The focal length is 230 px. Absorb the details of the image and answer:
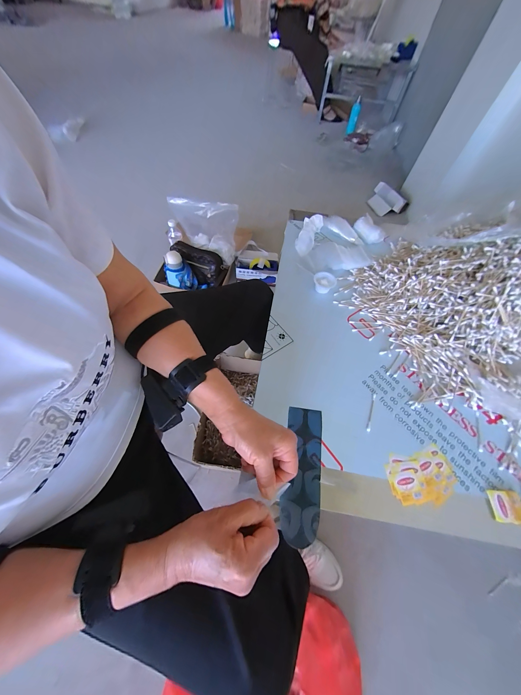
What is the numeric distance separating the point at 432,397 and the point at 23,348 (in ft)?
1.85

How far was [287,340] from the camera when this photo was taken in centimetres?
49.1

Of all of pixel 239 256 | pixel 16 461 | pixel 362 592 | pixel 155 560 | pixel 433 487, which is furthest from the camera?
pixel 239 256

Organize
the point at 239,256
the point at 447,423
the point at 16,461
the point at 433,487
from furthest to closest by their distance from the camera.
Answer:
the point at 239,256, the point at 447,423, the point at 433,487, the point at 16,461

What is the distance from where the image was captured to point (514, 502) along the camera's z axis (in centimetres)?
34.9

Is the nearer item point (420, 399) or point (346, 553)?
point (420, 399)

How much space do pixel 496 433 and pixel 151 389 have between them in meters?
0.58

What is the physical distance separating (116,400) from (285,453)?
0.697ft

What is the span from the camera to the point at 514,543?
0.33 metres

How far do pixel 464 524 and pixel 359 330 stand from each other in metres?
0.35

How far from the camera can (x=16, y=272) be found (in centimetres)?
13.9

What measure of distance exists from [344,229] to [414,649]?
112.3 centimetres

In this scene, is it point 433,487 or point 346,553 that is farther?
point 346,553

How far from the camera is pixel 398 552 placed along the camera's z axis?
692mm

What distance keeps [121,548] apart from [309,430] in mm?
288

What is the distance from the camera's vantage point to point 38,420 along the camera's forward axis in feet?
0.53

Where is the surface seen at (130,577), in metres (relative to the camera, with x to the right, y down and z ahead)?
(-0.115, 0.203, 0.205)

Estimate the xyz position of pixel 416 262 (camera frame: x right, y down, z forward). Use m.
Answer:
(0.374, -0.204, 0.554)

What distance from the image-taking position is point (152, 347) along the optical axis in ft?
0.94

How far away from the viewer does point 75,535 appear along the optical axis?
235 mm

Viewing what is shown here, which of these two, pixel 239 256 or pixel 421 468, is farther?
pixel 239 256

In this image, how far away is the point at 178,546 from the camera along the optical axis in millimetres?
219

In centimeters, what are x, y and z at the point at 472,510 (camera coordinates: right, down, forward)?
(32.3, 24.8, 35.2)
